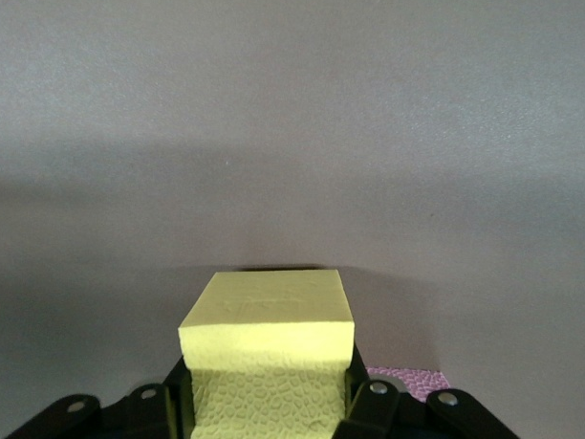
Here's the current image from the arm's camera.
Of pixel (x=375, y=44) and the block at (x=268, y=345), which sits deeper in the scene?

Farther: pixel (x=375, y=44)

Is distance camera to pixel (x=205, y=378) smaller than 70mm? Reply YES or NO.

NO

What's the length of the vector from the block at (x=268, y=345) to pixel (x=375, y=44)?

The distance is about 144mm.

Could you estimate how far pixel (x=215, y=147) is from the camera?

186mm, roughly.

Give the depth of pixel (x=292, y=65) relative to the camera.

The camera is 178mm from pixel (x=292, y=65).

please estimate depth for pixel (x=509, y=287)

Roughly 196mm from the viewpoint.

